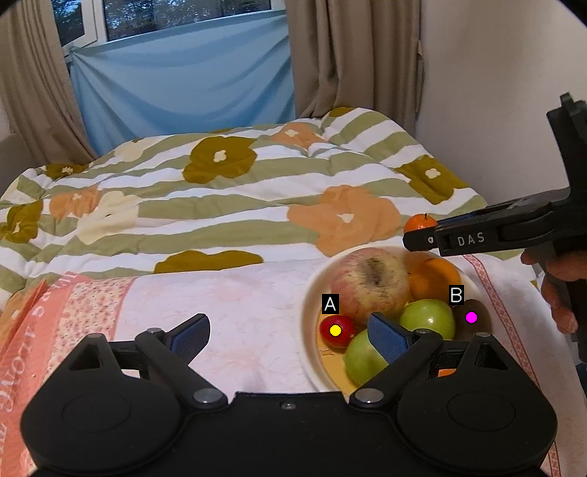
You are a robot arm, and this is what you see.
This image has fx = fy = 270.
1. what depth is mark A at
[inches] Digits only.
9
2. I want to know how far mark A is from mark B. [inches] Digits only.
5
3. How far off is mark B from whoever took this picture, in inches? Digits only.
8
